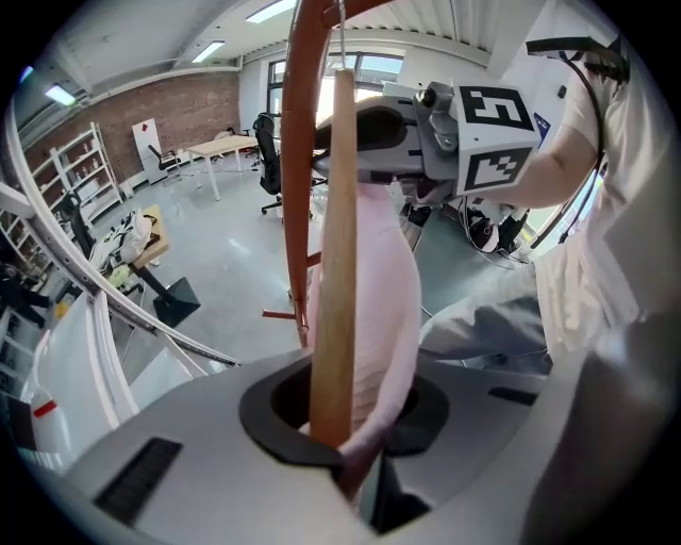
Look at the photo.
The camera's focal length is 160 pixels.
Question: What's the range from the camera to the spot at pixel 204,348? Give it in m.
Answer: Approx. 0.56 m

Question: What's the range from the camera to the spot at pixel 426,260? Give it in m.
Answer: Approx. 1.69 m

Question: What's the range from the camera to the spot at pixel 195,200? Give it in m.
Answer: Approx. 2.04 m

